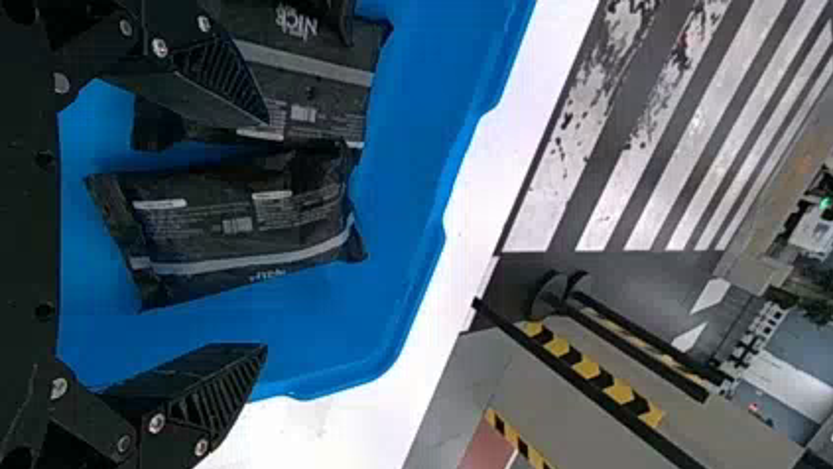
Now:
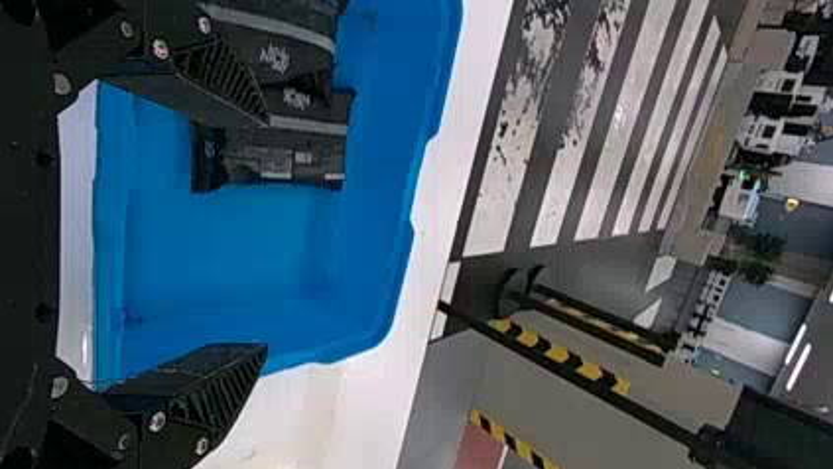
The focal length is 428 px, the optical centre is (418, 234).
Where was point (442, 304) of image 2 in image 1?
[475, 299]
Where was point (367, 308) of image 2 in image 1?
[370, 327]
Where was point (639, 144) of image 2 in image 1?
[713, 156]
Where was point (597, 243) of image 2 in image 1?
[648, 256]
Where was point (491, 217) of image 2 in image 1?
[538, 214]
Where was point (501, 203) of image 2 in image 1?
[551, 201]
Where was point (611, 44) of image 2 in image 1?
[703, 39]
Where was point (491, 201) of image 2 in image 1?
[541, 197]
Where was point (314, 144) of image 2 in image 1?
[320, 95]
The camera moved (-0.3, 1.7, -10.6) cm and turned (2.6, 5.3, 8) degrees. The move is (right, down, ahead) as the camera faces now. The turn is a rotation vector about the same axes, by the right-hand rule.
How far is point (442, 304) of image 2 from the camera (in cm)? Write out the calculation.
Match in image 1: (475, 299)
Lens distortion: small
Without the rotation = (475, 299) rotated by (-2.6, -5.3, -8) degrees = (445, 312)
Disparity in y = 312 − 304 = 8 px, too small to triangulate
Depth ≈ 191.8 cm
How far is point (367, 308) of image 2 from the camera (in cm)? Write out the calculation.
Match in image 1: (370, 327)
Lens distortion: small
Without the rotation = (370, 327) rotated by (-2.6, -5.3, -8) degrees = (344, 358)
Disparity in y = 358 − 308 = 50 px
Pixels from centre = 358 − 234 = 124 px
Depth = (focal length × move down − pixels from centre × move ahead) / disparity = (428 × 1.7 − 124 × (-10.6)) / 50 = (727.6 − (-1314.4)) / 50 = 2042 / 50 = 40.8 cm
